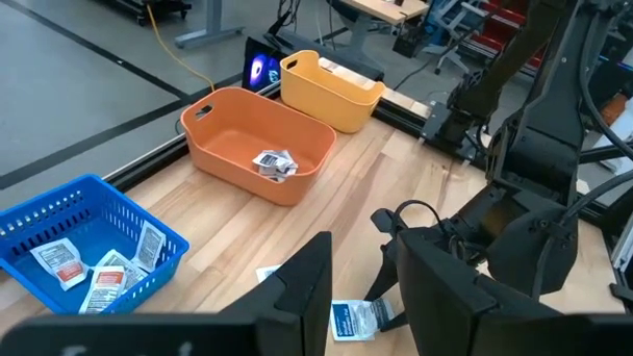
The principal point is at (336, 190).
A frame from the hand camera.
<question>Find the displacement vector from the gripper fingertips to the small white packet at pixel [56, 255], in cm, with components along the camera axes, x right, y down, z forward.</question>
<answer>(-30.0, 4.9, 23.7)</answer>
